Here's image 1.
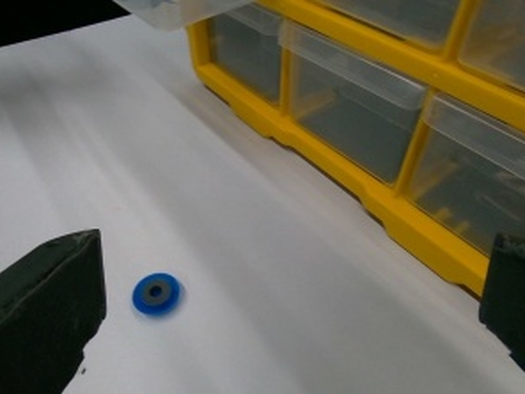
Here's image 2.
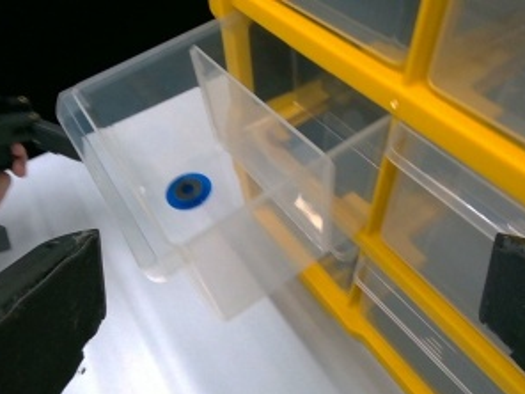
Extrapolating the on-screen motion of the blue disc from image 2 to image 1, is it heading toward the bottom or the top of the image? the bottom
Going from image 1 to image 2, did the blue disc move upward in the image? yes
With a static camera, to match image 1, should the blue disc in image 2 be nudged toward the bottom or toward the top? toward the bottom
